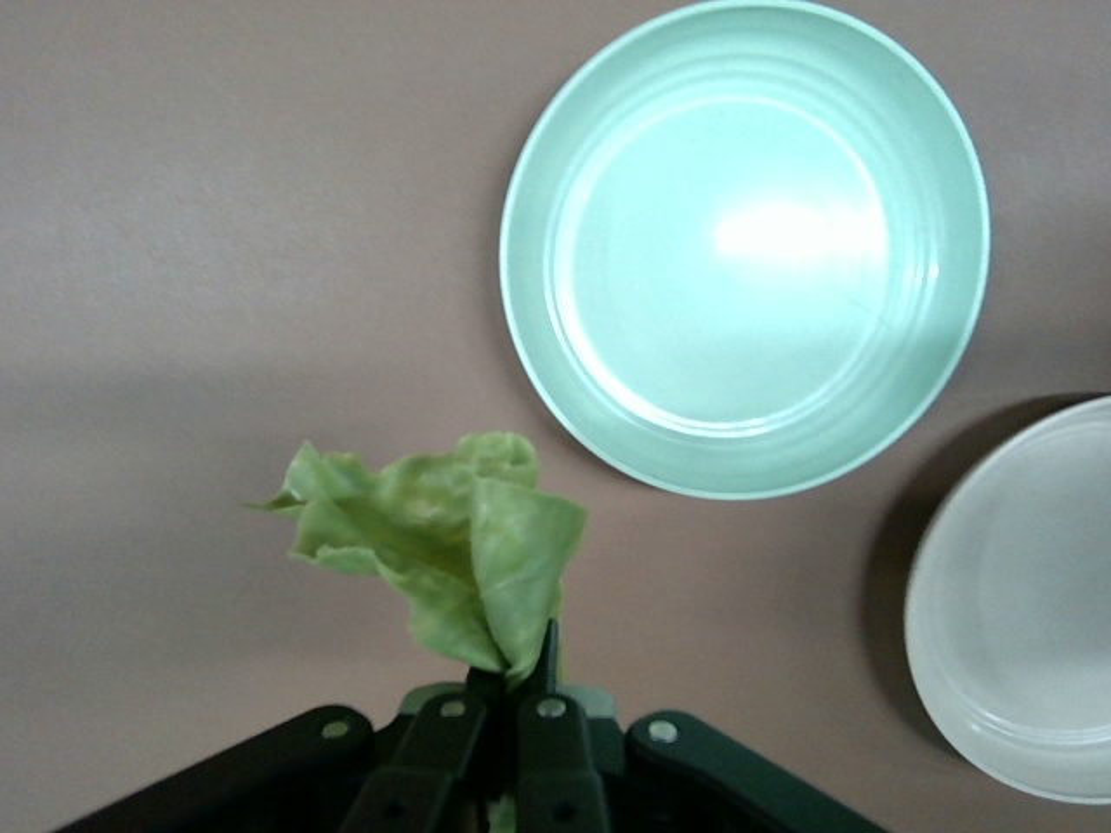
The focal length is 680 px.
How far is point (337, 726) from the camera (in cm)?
11.0
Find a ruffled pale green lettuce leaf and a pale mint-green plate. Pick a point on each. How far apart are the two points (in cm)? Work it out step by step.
Ruffled pale green lettuce leaf: pixel (457, 528), depth ≈ 13.6 cm
Pale mint-green plate: pixel (747, 217), depth ≈ 28.5 cm
Difference in the image plane ≈ 14.8 cm
Depth difference = 28.5 - 13.6 = 14.9 cm
Distance = √(difference in the image plane² + depth difference²) = √(14.8² + 14.9²) = 21.0 cm
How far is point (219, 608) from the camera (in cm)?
32.4
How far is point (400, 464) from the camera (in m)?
0.14
